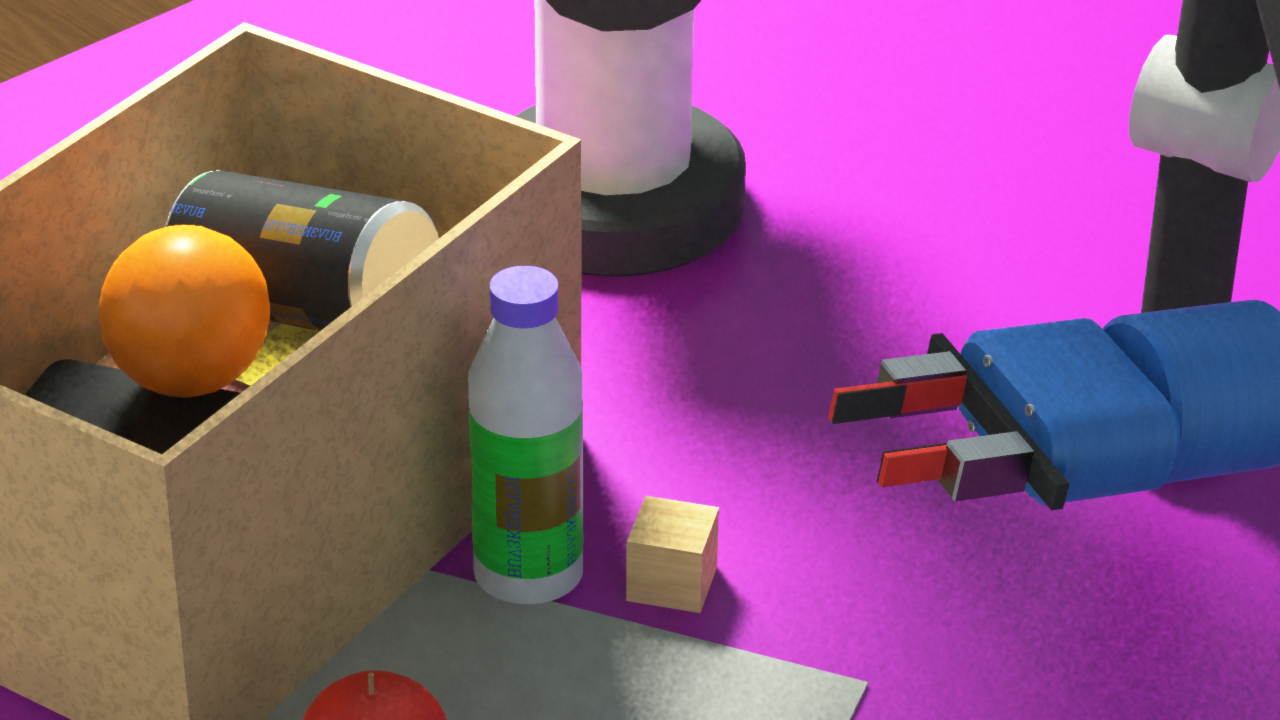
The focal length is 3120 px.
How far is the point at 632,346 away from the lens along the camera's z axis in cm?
161.3

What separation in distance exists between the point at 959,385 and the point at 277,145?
476 mm

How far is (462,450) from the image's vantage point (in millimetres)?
1450

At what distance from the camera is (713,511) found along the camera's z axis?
56.87 inches

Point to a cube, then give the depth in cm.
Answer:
(672, 554), 142.4 cm

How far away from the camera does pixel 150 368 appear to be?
4.516 feet

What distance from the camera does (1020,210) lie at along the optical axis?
67.82 inches

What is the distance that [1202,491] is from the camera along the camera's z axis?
59.74 inches

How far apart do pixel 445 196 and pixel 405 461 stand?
16.2cm

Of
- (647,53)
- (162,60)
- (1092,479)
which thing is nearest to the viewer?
(1092,479)

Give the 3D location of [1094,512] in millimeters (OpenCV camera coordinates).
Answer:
(219, 74, 1503)

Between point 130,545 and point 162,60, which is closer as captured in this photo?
point 130,545

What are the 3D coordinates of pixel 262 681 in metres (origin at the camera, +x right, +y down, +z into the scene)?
(-0.165, 0.141, 1.364)

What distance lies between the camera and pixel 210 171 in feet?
4.86

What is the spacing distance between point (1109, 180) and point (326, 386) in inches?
23.16

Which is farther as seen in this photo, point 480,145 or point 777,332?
point 777,332

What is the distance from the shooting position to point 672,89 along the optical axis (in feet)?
5.39

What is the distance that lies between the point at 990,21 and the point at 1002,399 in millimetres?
730
